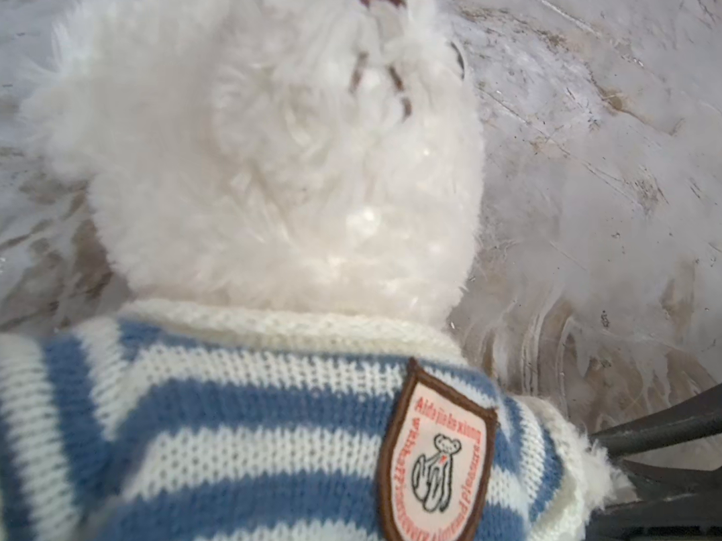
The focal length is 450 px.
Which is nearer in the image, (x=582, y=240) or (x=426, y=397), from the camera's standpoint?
(x=426, y=397)

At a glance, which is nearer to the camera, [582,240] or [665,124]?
[582,240]

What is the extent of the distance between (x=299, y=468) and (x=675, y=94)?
41.3cm

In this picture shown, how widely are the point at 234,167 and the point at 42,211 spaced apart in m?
0.12

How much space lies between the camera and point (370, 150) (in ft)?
0.33

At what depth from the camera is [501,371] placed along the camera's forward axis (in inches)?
7.99

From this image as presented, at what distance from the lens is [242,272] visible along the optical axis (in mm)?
102

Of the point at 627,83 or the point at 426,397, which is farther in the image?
the point at 627,83

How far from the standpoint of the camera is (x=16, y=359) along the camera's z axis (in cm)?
8.5

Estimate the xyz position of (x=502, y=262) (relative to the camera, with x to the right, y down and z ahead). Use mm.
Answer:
(74, -3, 231)

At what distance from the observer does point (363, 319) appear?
0.329ft

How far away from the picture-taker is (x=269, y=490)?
0.262 ft

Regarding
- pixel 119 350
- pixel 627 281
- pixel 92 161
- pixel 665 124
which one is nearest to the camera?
pixel 119 350

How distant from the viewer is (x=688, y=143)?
0.33 meters

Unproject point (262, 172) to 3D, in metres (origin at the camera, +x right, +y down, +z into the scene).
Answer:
(-0.020, -0.018, 0.099)

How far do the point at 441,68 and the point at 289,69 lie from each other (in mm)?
34

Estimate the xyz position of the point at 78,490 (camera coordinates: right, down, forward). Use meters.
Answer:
(-0.049, 0.036, 0.080)

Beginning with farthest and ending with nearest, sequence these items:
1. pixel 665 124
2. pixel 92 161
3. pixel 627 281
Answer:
pixel 665 124 > pixel 627 281 > pixel 92 161

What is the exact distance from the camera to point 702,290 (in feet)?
0.89

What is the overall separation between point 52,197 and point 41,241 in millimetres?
17

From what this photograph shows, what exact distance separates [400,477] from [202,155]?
0.07 meters

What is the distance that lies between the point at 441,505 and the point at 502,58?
0.28 m

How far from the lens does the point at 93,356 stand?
8.8cm
